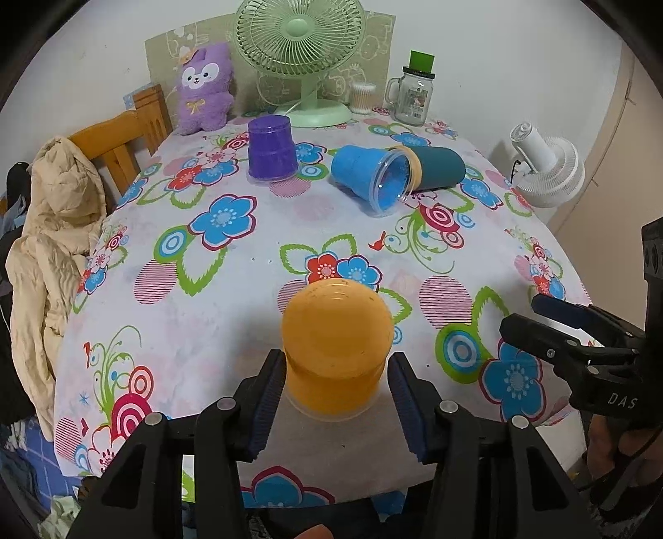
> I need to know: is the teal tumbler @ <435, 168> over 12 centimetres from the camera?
Yes
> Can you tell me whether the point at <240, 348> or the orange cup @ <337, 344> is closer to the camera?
orange cup @ <337, 344>
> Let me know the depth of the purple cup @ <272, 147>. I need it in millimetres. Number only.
266
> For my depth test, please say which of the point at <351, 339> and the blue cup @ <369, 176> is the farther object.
blue cup @ <369, 176>
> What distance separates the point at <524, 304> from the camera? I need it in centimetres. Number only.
22
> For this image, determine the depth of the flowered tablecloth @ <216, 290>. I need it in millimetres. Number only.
215
